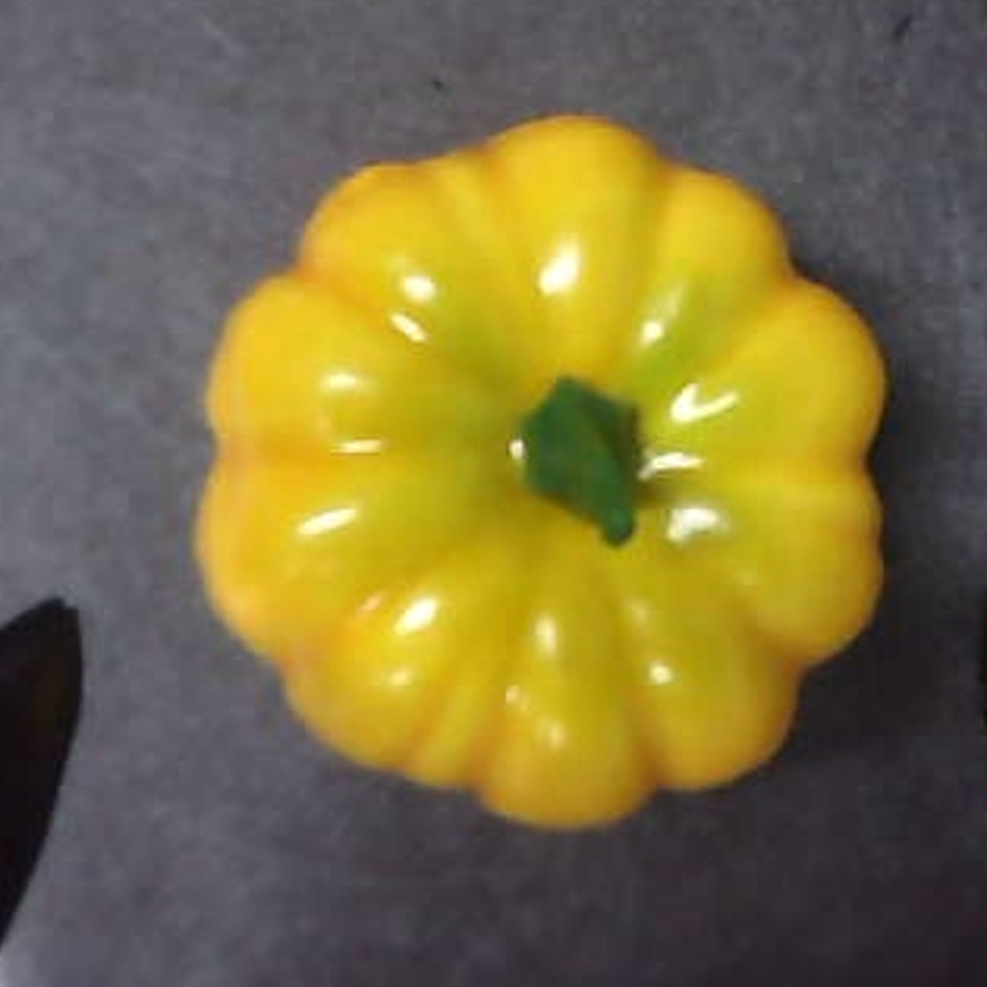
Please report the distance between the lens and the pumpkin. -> 14.6 cm
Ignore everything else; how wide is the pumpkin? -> 7.1 cm
